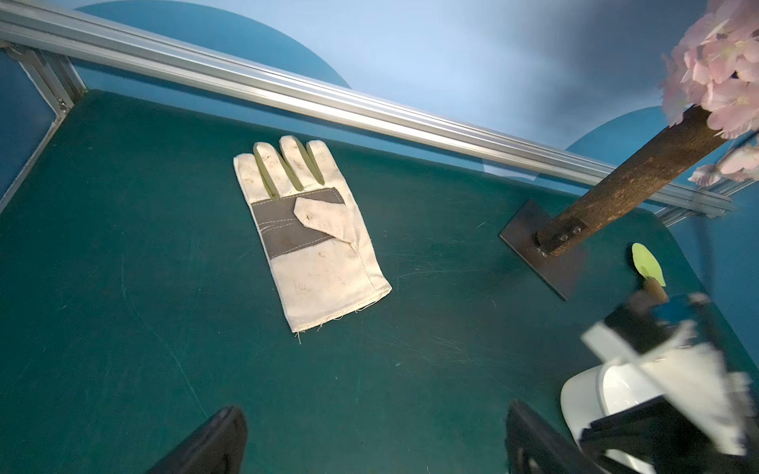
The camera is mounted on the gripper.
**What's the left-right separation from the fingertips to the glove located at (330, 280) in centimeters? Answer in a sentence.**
For the fingers to line up with the glove located at (330, 280), the hand should shift 5.2 centimeters to the left.

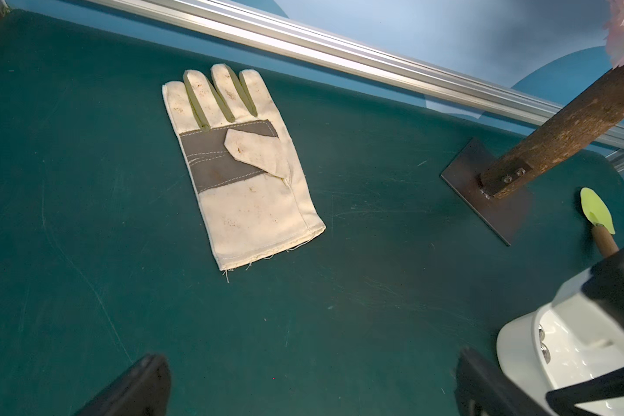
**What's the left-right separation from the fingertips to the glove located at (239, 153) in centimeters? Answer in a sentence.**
For the fingers to line up with the glove located at (239, 153), the hand should shift 8.5 centimeters to the left.

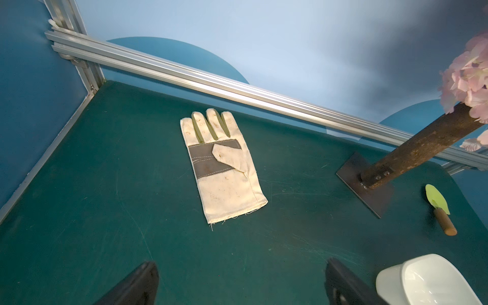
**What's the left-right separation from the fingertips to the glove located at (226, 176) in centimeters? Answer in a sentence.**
For the fingers to line up with the glove located at (226, 176), the hand should shift 3.0 centimeters to the left.

